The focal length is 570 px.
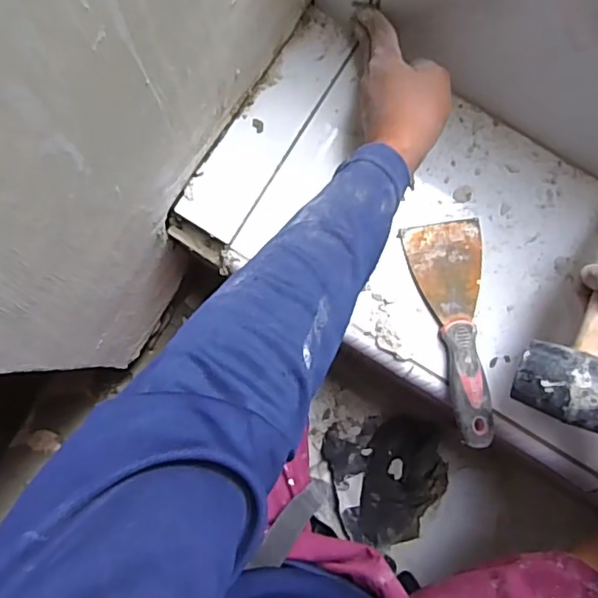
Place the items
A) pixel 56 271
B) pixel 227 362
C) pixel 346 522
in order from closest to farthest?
pixel 227 362
pixel 56 271
pixel 346 522

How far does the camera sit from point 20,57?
23.8cm

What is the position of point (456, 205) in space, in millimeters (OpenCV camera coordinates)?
(148, -87, 534)

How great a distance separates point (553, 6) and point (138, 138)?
42.8 cm

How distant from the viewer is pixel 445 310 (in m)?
0.516

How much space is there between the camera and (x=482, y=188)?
53.5 cm

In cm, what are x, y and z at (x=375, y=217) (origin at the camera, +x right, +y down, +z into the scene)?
(5.4, -5.8, 40.8)

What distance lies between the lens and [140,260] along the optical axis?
20.56 inches

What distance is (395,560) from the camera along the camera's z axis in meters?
0.735

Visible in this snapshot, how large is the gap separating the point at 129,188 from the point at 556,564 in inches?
17.49

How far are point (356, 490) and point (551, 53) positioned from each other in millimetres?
529

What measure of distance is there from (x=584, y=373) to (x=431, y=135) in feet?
0.677

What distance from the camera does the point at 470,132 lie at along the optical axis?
54.1cm

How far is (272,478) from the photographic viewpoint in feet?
1.067

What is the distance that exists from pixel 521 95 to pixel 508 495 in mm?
482

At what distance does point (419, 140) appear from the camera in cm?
43.5

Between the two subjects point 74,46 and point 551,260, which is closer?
point 74,46

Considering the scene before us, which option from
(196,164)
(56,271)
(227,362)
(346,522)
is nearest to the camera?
(227,362)

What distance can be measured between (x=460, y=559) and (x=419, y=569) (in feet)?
0.181

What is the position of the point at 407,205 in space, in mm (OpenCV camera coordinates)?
(101, -88, 534)

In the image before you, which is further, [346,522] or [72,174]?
[346,522]

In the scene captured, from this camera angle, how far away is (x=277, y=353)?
34.3 centimetres
